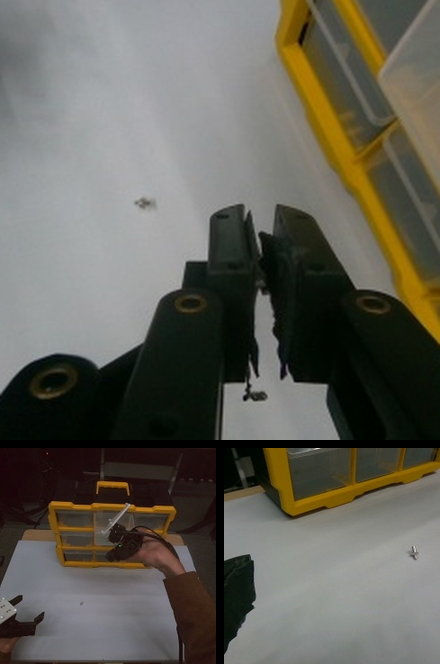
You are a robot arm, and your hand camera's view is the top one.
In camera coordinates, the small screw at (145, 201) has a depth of 34.8 centimetres.
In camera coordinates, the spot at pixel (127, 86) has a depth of 36.9 centimetres.
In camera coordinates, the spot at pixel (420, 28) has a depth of 20.8 centimetres.
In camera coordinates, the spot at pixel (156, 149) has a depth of 35.8 centimetres.
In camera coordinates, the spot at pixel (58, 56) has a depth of 37.1 centimetres.
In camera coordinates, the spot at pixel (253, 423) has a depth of 32.0 centimetres.
